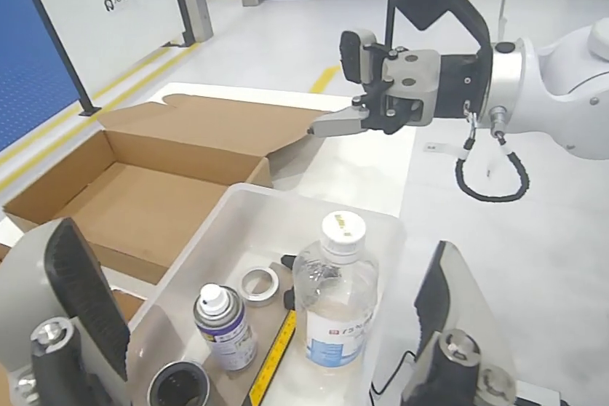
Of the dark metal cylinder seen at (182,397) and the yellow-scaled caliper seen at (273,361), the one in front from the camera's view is the dark metal cylinder.
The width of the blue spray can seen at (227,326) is 3.9 cm.
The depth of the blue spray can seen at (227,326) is 28.6 cm.
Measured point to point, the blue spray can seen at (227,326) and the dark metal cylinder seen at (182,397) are 6.9 cm apart.
